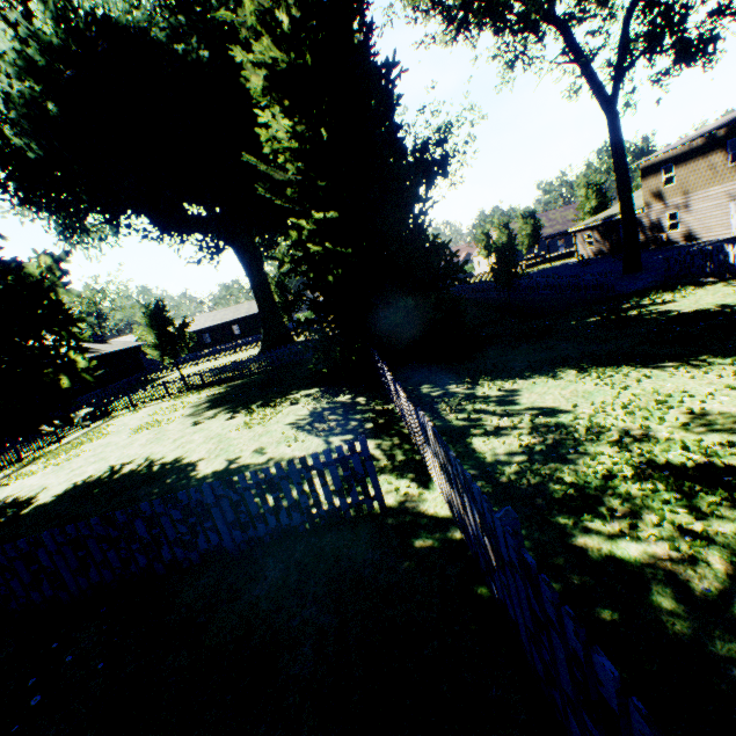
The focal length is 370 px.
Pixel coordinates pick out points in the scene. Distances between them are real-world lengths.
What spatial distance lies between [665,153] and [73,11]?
39370 millimetres

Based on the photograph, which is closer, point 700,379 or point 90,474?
point 700,379

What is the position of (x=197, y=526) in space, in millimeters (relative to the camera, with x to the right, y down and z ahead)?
(-2672, 2484, 5797)

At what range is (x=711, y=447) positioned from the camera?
209 inches

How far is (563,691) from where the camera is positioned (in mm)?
2417

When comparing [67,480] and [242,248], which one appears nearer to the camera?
[67,480]

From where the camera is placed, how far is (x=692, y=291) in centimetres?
1408

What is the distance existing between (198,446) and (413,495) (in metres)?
8.94

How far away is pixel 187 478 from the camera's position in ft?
32.5

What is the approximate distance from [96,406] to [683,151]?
44414 mm

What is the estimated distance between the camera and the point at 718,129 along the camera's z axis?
77.7ft

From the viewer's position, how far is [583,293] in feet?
62.6

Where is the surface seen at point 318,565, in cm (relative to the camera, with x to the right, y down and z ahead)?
(-71, 278, 523)

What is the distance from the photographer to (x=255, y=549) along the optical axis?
19.6 feet

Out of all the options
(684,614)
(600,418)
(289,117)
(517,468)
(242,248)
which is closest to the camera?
(684,614)

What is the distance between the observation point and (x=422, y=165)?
34.1 meters

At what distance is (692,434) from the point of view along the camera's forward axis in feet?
18.8

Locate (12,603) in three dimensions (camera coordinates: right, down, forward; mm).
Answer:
(-5561, 3673, 5779)

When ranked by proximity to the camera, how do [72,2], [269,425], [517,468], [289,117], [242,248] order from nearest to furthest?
[517,468]
[269,425]
[289,117]
[72,2]
[242,248]

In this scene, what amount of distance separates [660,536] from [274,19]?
17351mm

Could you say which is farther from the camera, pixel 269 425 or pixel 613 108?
pixel 613 108

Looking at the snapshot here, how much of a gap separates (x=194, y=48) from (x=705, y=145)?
114ft

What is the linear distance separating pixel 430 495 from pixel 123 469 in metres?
11.1
